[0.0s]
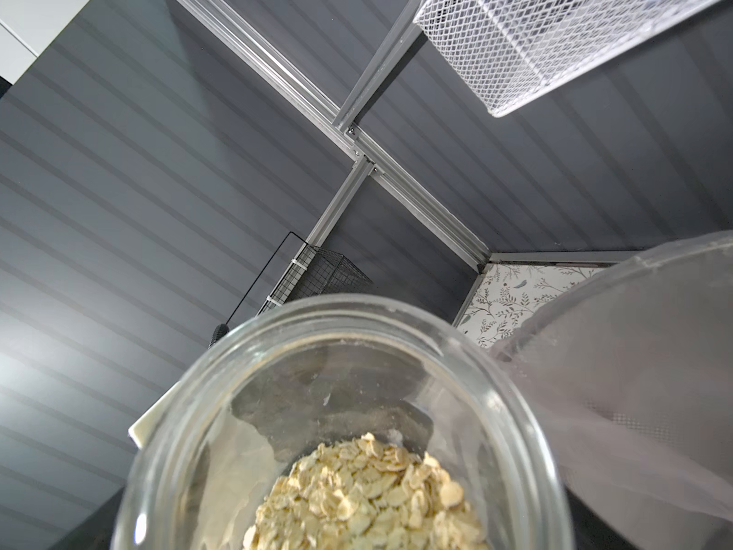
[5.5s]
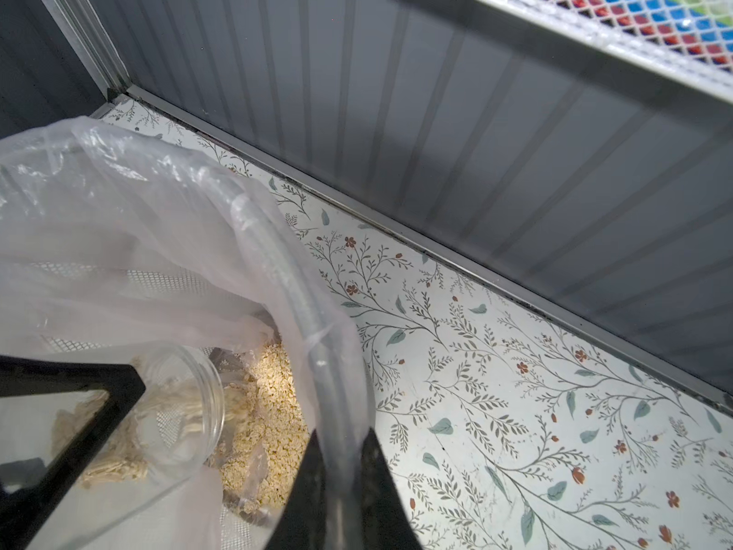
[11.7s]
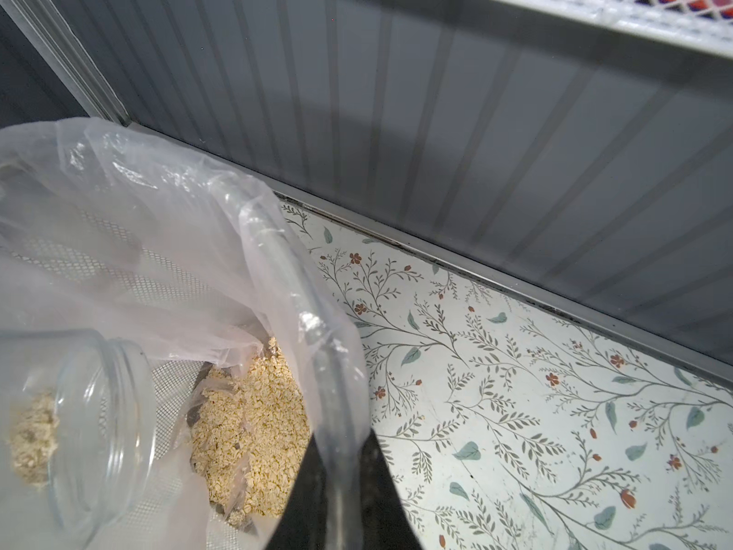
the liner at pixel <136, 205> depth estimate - 15 cm
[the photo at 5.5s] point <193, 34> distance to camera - 42 cm
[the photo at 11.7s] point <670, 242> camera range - 33 cm
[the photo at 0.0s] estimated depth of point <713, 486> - 19 cm
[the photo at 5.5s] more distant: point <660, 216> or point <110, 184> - point <660, 216>
